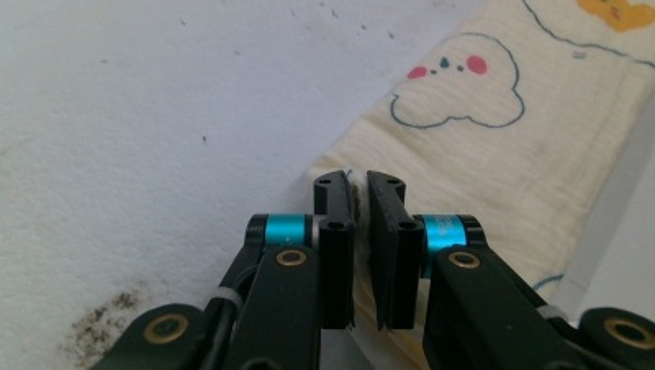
> The cloud drawing at 454,89 from point 434,244, distance? Measure in centimeters. Just the number.
9.0
> Between point 434,244 and point 239,69, what's closest to the camera?
point 434,244
> Depth to point 154,90, please. Measure in centimeters. Just the number.
14.1
> Is it point 325,117 or point 28,346 that's farther from the camera?
point 325,117
> Please tell me the depth of the cloud drawing at 454,89 as seen from the camera. Measure in centimeters. Just the number.
14.7
